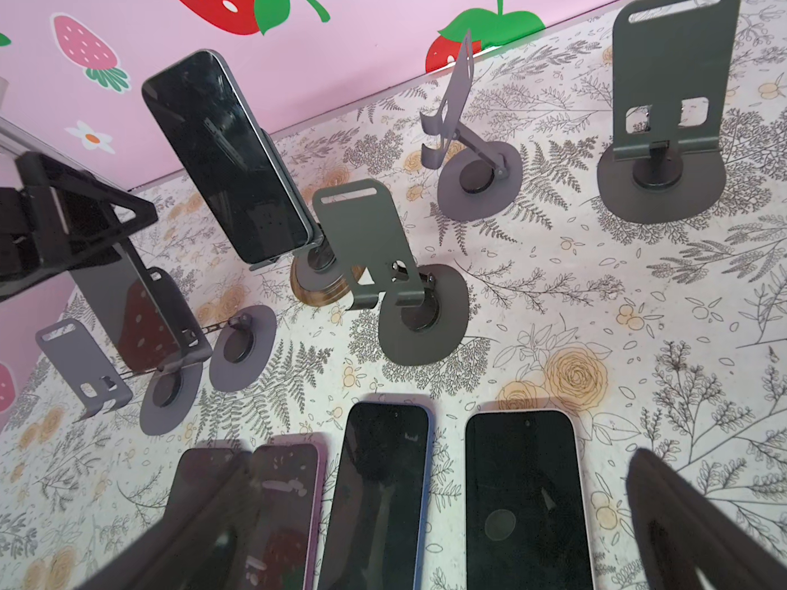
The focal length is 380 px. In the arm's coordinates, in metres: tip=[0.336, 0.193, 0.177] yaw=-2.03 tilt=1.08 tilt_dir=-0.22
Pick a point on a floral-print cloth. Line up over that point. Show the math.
Floral-print cloth: at (765, 338)
Where the gripper would land: (550, 496)
Error right in the picture ≈ 0.131 m
Error up in the picture ≈ 0.069 m
Picture right, in the arm's axes = (cos(yaw), sin(yaw)) = (cos(-2.03), sin(-2.03)) = (-0.443, -0.896)
Picture up, in the arm's axes = (-sin(yaw), cos(yaw)) = (0.896, -0.443)
Move = error right × picture right + error up × picture up = 0.131 × (-0.443, -0.896) + 0.069 × (0.896, -0.443) = (0.004, -0.148) m
Target = tip + move = (0.336, 0.193) + (0.004, -0.148) = (0.340, 0.045) m
Length of the move = √(0.004² + (-0.148)²) = 0.148 m
Already lined up (within 0.02 m)? 0.148 ≥ 0.02, so no
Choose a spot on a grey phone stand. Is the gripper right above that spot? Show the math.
Grey phone stand: at (671, 49)
Where the gripper would land: (550, 496)
Error right in the picture ≈ 0.112 m
Error up in the picture ≈ 0.190 m
Picture right, in the arm's axes = (cos(yaw), sin(yaw)) = (cos(-2.03), sin(-2.03)) = (-0.443, -0.896)
Picture up, in the arm's axes = (-sin(yaw), cos(yaw)) = (0.896, -0.443)
Move = error right × picture right + error up × picture up = 0.112 × (-0.443, -0.896) + 0.190 × (0.896, -0.443) = (0.121, -0.185) m
Target = tip + move = (0.336, 0.193) + (0.121, -0.185) = (0.457, 0.008) m
Length of the move = √(0.121² + (-0.185)²) = 0.221 m
Lined up (within 0.02 m)? 0.221 ≥ 0.02, so no
